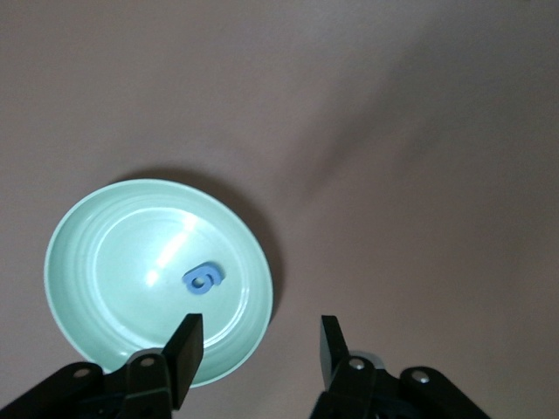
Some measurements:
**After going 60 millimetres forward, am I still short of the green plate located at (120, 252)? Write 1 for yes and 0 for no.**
1

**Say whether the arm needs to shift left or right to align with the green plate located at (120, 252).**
Left.

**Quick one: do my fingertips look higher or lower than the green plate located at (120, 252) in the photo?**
Lower.

